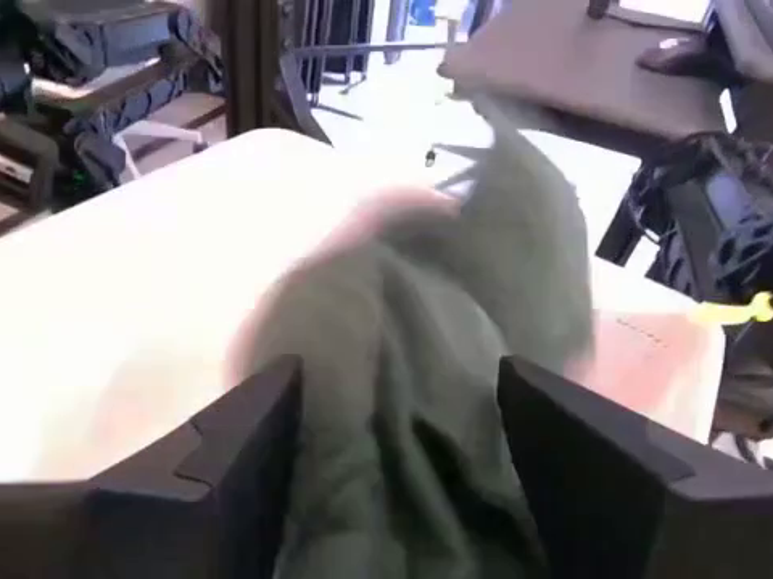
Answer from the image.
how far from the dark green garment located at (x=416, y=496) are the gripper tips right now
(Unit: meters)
Roughly 0.023 meters.

